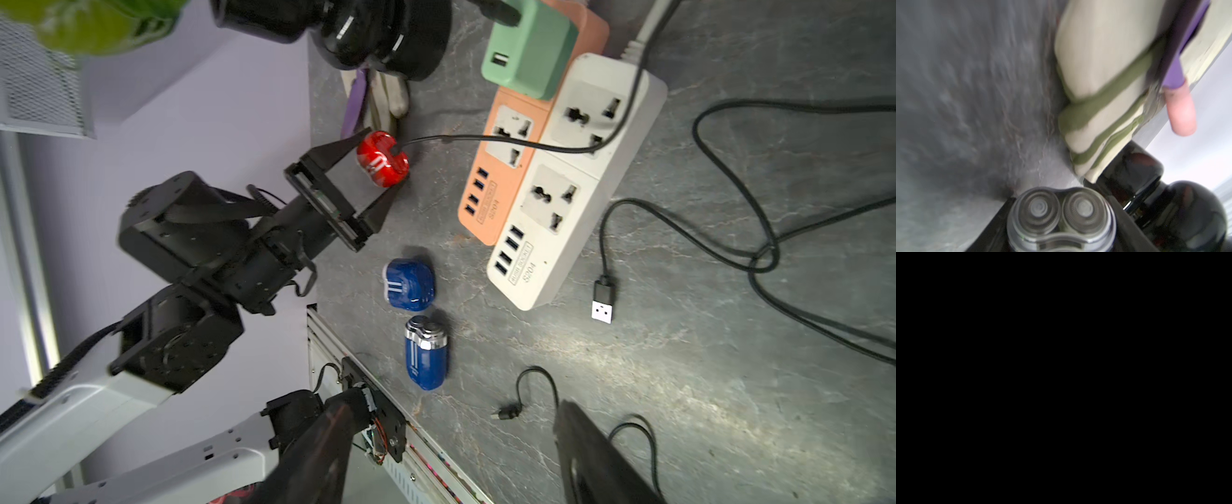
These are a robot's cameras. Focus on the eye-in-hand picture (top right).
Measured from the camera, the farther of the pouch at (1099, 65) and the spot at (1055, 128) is the spot at (1055, 128).
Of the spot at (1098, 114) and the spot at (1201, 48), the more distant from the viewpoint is the spot at (1201, 48).
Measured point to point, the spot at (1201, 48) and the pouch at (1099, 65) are 5.7 inches apart.
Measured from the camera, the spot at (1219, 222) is 5.0 inches away.
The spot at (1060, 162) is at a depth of 4.4 inches.
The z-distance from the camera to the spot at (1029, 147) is 3.0 inches.
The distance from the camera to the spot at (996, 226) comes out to 2.3 inches.
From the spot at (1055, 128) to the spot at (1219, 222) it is 6.3 inches.
